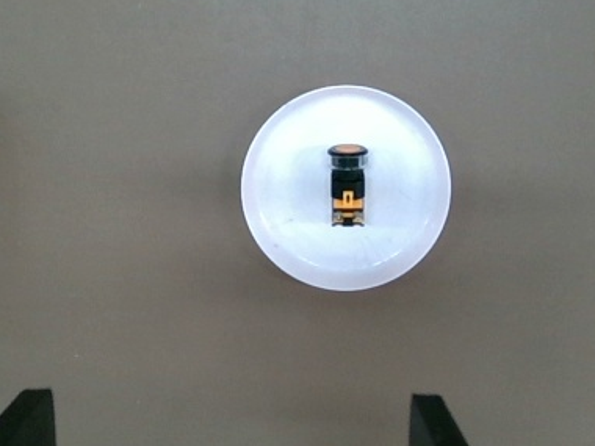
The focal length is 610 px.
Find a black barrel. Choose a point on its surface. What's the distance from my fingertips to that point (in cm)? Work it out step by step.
Where the fingertips would meet: pixel (238, 409), depth ≈ 16.4 cm
Black barrel: pixel (348, 183), depth ≈ 51.8 cm
Forward = object depth - fingertip depth = 51.8 - 16.4 = 35.4 cm
Right of the fingertips ≈ 7.1 cm
Down from the fingertips ≈ -6.4 cm
Straight-line distance = √(forward² + right² + down²) = √(35.4² + 7.1² + (-6.4)²) = 36.7 cm
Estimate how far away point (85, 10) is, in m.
0.55
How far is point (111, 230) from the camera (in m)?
0.59
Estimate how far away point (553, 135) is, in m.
0.53
